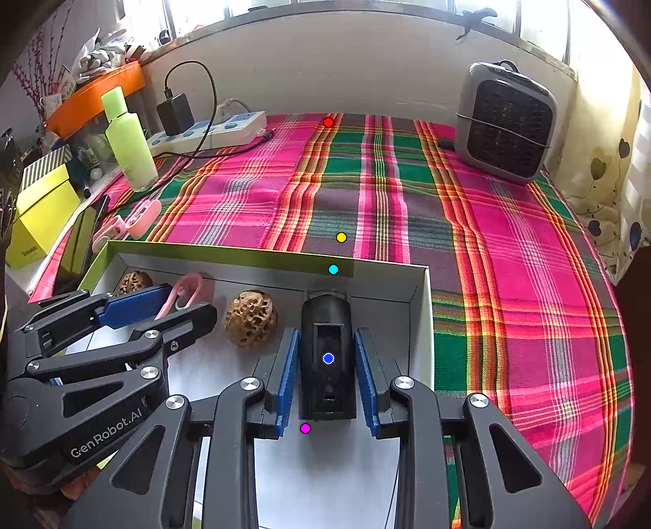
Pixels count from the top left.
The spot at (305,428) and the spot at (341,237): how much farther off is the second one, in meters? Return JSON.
{"answer_m": 0.074}

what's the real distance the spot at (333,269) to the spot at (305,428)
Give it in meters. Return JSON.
{"answer_m": 0.083}

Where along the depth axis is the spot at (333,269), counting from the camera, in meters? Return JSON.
{"answer_m": 0.130}

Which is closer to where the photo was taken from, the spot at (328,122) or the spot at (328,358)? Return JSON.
{"answer": "spot at (328,358)"}

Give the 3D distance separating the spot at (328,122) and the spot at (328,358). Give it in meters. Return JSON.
{"answer_m": 0.341}

